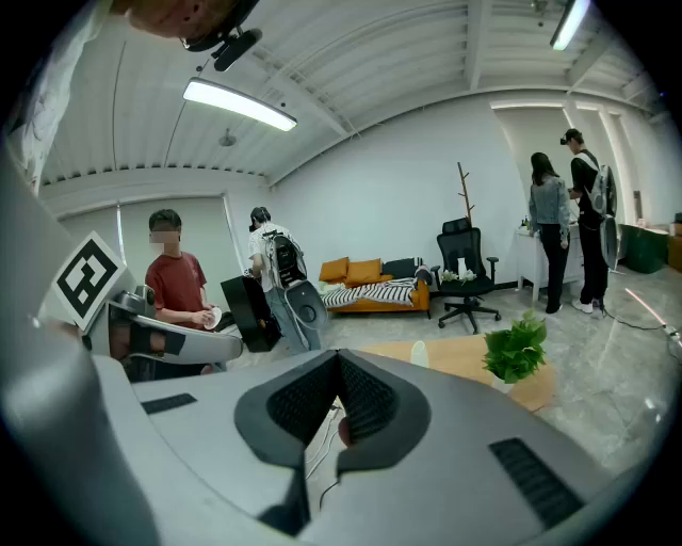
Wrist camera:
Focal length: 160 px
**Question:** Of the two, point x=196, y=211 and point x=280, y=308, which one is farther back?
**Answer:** point x=196, y=211

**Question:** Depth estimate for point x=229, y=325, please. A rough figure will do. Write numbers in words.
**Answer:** two hundred fourteen centimetres

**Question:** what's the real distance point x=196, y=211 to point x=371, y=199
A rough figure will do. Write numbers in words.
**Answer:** two hundred eighty-two centimetres

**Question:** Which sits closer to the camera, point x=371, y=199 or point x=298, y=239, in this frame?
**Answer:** point x=371, y=199

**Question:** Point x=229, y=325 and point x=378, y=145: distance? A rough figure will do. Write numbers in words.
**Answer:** three hundred fifty-two centimetres

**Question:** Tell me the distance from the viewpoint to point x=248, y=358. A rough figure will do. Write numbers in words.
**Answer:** one hundred eighty-two centimetres

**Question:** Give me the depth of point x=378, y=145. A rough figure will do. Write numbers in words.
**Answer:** one hundred ninety-nine centimetres

